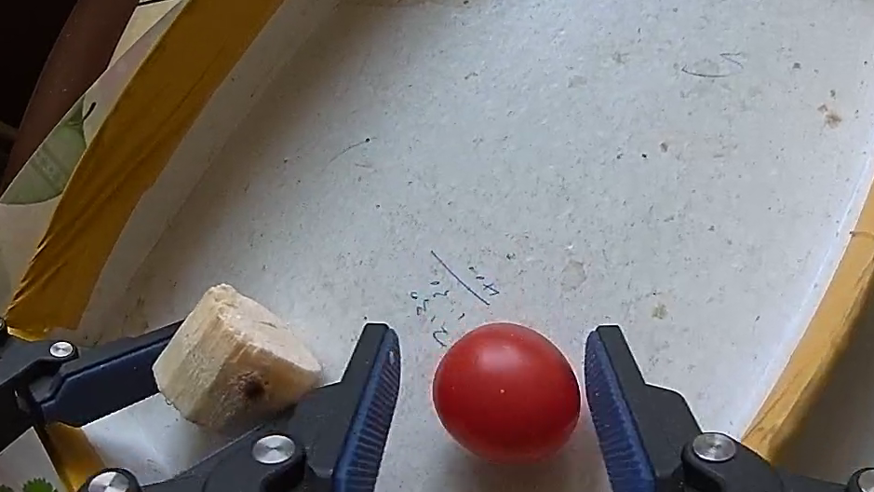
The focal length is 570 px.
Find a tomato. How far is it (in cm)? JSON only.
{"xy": [506, 392], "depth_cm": 10.7}
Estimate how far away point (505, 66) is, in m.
0.173
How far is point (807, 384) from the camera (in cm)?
8.6
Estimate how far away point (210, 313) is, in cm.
12.8
